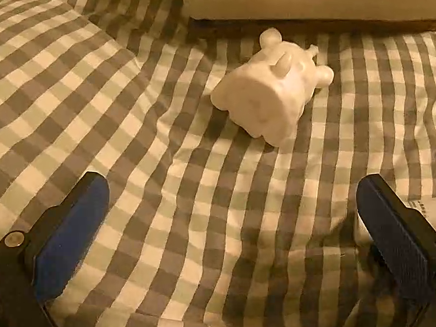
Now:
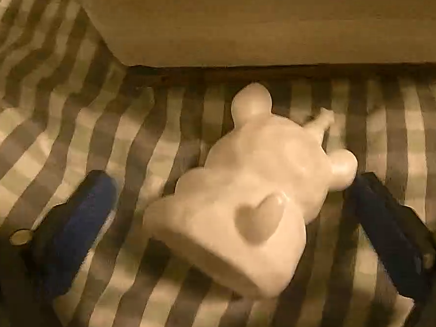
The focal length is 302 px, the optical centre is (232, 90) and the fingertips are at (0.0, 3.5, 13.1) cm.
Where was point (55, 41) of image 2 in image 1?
[136, 10]
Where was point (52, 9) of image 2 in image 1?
out of view
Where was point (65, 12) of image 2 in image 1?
out of view
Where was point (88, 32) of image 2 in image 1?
[162, 5]
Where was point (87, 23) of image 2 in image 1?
[159, 0]
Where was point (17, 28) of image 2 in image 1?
[103, 2]
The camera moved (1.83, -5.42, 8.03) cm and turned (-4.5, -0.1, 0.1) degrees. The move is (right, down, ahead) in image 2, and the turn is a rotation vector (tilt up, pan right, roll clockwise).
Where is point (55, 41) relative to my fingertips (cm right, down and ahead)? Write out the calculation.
Match in image 1: (136, 10)
Lens distortion: too large to triangulate
Depth by eye ~ 13.6 cm
Right of the camera ~ -9.2 cm
Down from the camera ~ -2.5 cm
Offset = (right, down, depth) - fingertips = (-9.2, -2.5, 13.6) - (0.0, 3.5, 13.1) = (-9.2, -6.0, 0.5) cm
Would the fingertips close on that exact spot? no
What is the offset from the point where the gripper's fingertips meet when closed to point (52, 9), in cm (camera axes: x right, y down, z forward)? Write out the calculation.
Match in image 1: out of view, so can't triangulate
Depth by eye ~ 14.5 cm
Right of the camera ~ -10.2 cm
Down from the camera ~ -4.6 cm
Offset = (right, down, depth) - fingertips = (-10.2, -4.6, 14.5) - (0.0, 3.5, 13.1) = (-10.2, -8.1, 1.4) cm
Would the fingertips close on that exact spot? no
